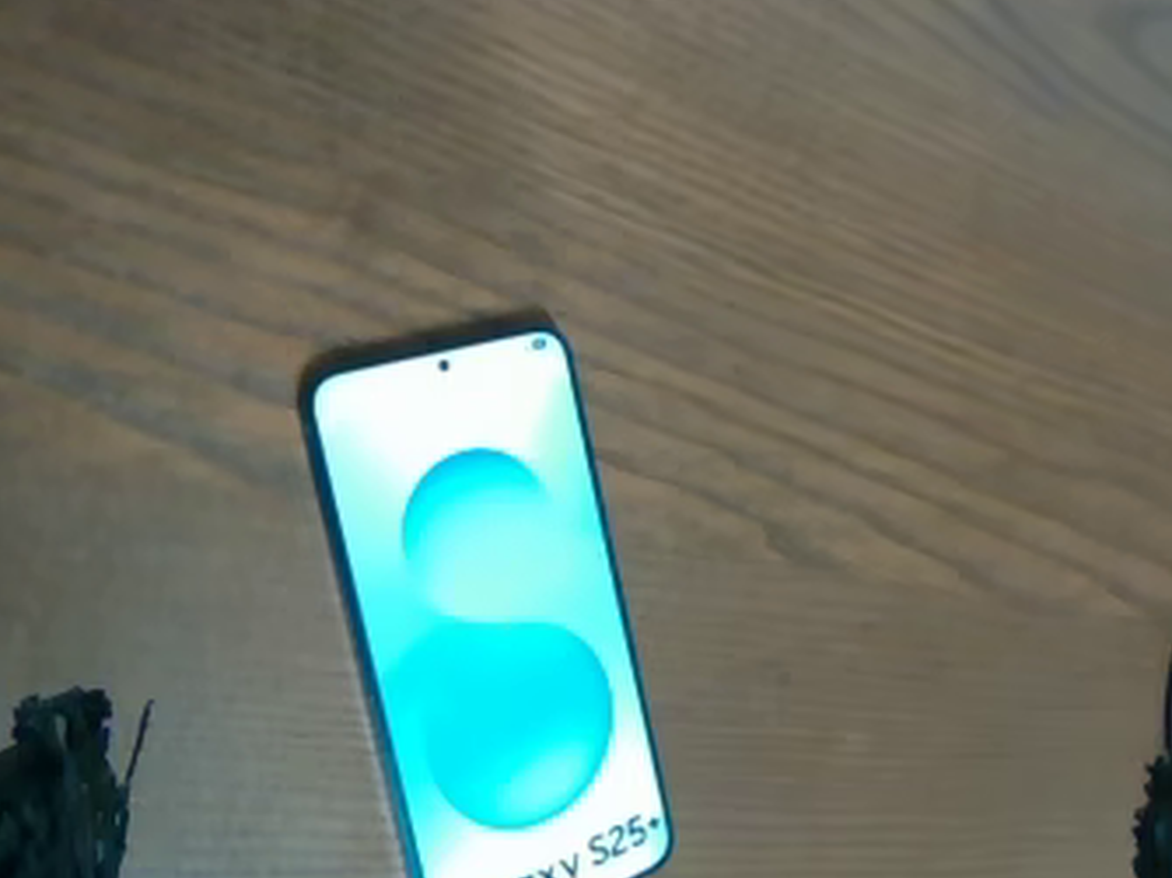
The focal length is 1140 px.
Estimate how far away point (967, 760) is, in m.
0.405
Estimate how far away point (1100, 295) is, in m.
0.461
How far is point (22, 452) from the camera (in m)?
0.247
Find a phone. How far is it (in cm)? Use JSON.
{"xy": [449, 435], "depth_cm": 29.3}
